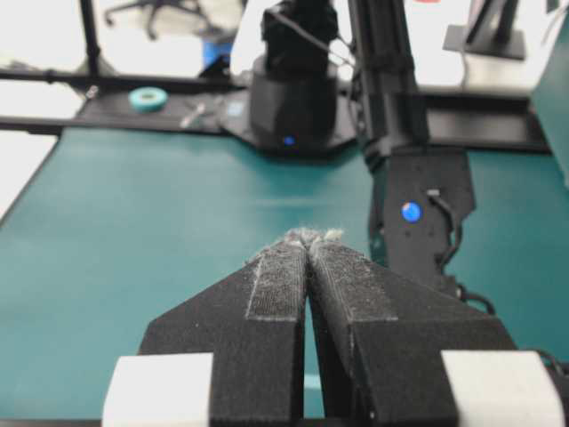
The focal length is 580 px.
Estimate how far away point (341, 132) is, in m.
0.771
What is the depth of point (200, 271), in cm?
55.8
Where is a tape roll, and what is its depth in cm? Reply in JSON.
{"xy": [148, 97], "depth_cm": 83.1}
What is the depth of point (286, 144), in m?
0.736
